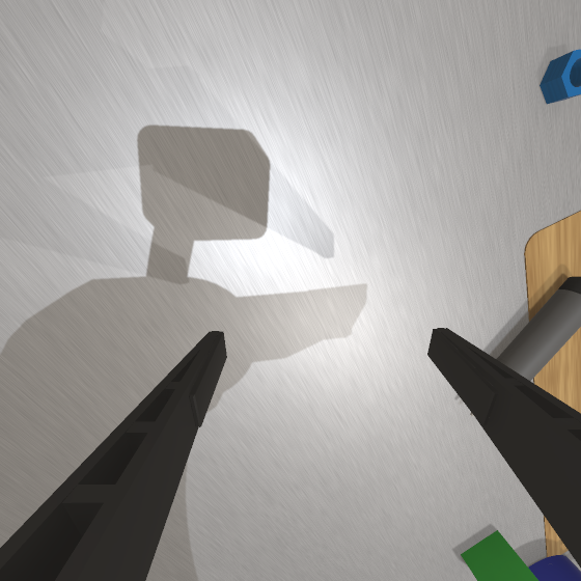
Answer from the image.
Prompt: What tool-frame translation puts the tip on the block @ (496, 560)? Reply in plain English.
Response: Reaching the block @ (496, 560) means the fingers travel 15.2 cm to the right, 23.1 cm down and 4.1 cm forward.

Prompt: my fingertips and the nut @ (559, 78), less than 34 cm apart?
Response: yes

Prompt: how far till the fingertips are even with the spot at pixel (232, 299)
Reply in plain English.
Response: For the fingertips to be even with the spot at pixel (232, 299), the arm must advance 3.5 cm.

